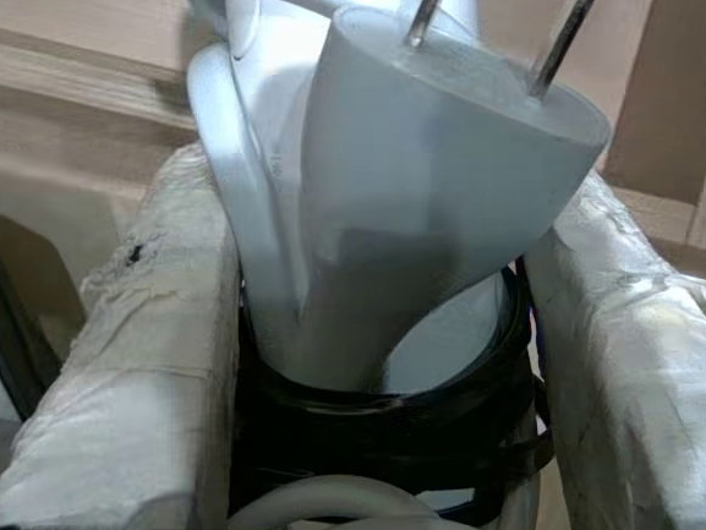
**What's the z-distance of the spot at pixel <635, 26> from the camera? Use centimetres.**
43.0cm

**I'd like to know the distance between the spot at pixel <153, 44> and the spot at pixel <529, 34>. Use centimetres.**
20.5cm

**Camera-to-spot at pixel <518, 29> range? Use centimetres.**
42.5cm

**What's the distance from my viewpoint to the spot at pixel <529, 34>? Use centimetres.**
42.5cm

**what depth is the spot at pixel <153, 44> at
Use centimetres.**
41.0cm

